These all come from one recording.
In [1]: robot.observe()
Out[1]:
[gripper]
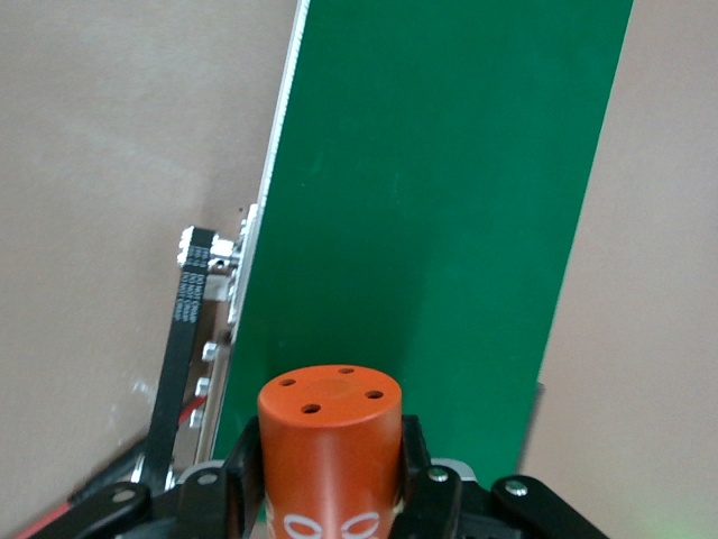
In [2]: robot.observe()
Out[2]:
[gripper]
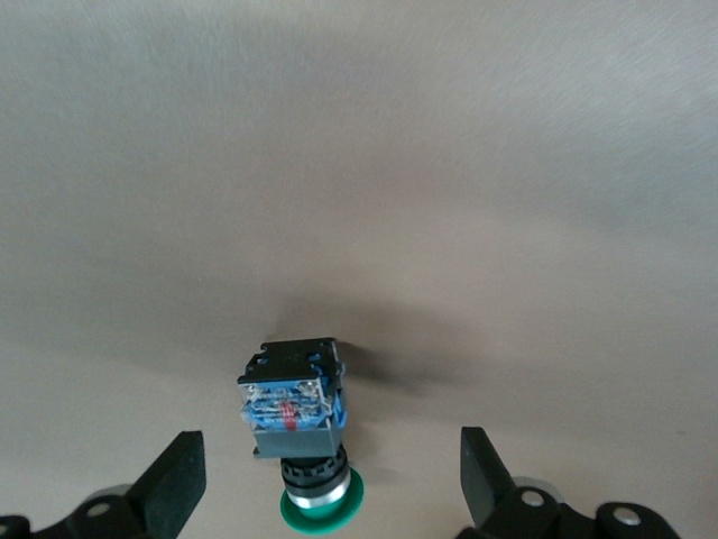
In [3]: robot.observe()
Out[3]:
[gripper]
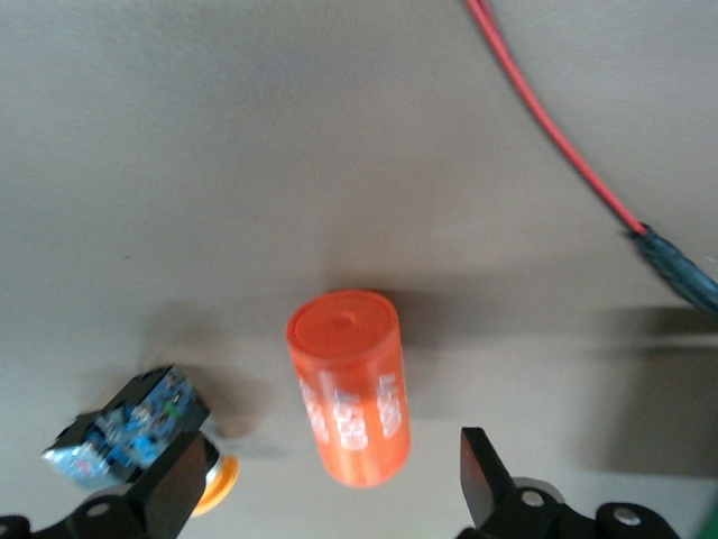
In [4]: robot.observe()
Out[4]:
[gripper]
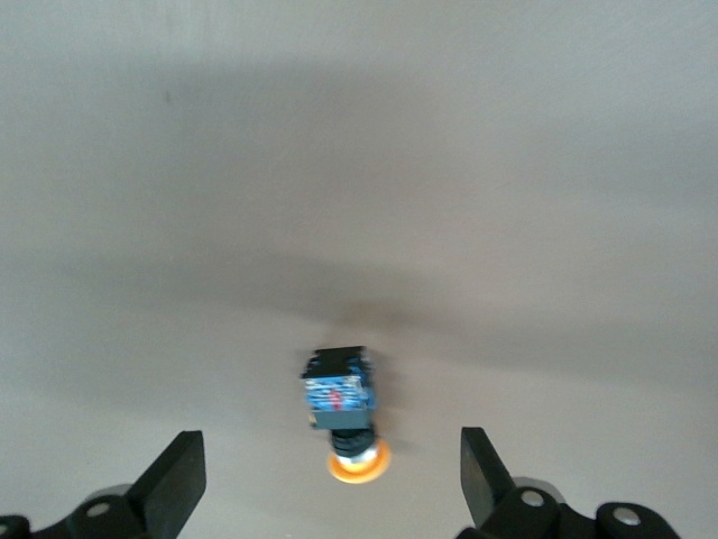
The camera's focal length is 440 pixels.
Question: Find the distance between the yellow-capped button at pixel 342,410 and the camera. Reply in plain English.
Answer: The depth is 9.7 in.

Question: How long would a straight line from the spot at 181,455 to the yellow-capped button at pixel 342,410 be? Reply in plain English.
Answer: Approximately 5.0 in.

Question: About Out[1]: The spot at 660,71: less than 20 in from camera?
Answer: Yes

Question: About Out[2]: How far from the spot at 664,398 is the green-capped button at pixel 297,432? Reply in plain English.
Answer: About 5.9 in, straight-line.

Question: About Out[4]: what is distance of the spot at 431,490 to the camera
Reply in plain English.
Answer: About 11.9 in from the camera.

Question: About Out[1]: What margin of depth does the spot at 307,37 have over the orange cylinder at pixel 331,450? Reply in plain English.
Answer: It's 1.9 in deeper.

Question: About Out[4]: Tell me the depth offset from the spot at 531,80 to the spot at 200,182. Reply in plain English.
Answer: It's 1.9 in deeper.

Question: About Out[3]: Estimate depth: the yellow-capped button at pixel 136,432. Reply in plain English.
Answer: About 8.5 in.

